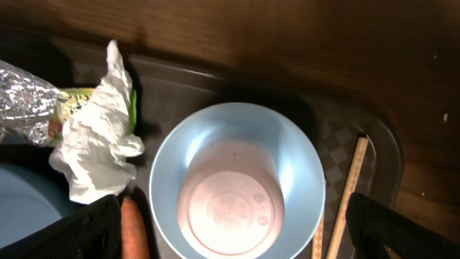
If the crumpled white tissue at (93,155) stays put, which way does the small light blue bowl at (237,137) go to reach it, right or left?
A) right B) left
B)

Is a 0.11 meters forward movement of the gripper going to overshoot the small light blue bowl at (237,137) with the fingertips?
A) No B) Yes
B)

